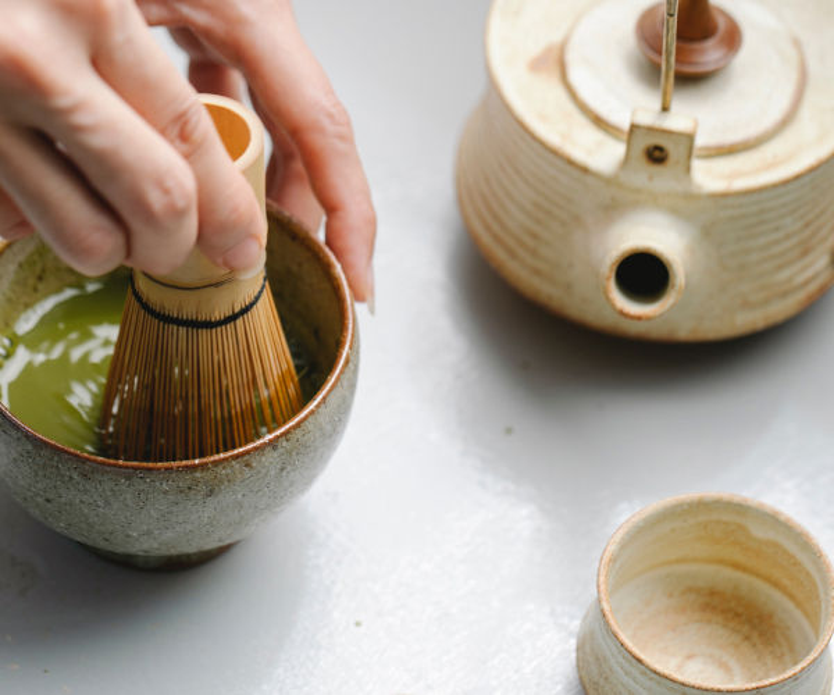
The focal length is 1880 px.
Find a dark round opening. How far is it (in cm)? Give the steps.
Location: (642, 277)
Edges: (617, 266), (667, 289)
Apparent span = sqrt((667 - 617)^2 + (289 - 266)^2) = 55 px
Actual span: about 1.6 cm
Distance from the camera = focal length * actual span / apparent span = 1880 * 1.6 / 55 = 54.7 cm
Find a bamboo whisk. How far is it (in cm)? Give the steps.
Location: (200, 345)
Edges: (173, 459), (253, 114)
Apparent span = sqrt((253 - 173)^2 + (459 - 114)^2) = 354 px
Actual span: about 9.1 cm
Distance from the camera = focal length * actual span / apparent span = 1880 * 9.1 / 354 = 48.3 cm
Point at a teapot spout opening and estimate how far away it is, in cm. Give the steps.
Location: (644, 281)
Edges: (605, 293), (681, 268)
Apparent span = sqrt((681 - 605)^2 + (293 - 268)^2) = 80 px
Actual span: about 2.3 cm
Distance from the camera = focal length * actual span / apparent span = 1880 * 2.3 / 80 = 54.0 cm
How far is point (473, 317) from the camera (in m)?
0.590
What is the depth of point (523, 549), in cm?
53.5
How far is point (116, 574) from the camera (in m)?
0.527
